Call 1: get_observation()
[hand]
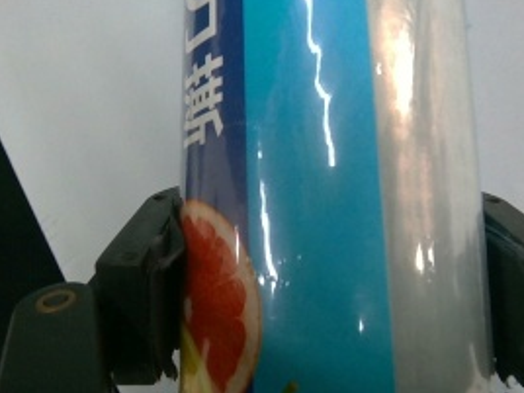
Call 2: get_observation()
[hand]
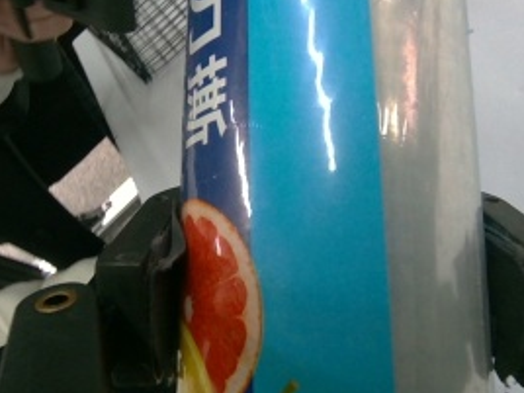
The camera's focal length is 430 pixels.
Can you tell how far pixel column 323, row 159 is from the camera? Roughly 66 millimetres
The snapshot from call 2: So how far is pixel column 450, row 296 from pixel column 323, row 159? Roughly 30 millimetres
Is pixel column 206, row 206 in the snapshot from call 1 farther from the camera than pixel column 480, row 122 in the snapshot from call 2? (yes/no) No
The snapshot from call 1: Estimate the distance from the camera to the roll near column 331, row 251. Roughly 64 millimetres
